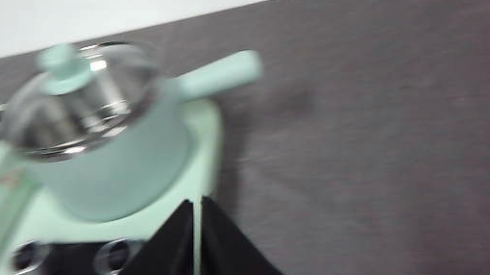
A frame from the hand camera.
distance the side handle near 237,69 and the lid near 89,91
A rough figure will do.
About 13 cm apart.

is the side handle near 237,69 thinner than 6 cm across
yes

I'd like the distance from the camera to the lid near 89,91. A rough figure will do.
The lid near 89,91 sits about 37 cm away.

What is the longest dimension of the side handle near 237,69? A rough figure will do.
I make the side handle near 237,69 about 8 cm.

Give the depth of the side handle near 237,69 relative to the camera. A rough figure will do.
The depth is 39 cm.

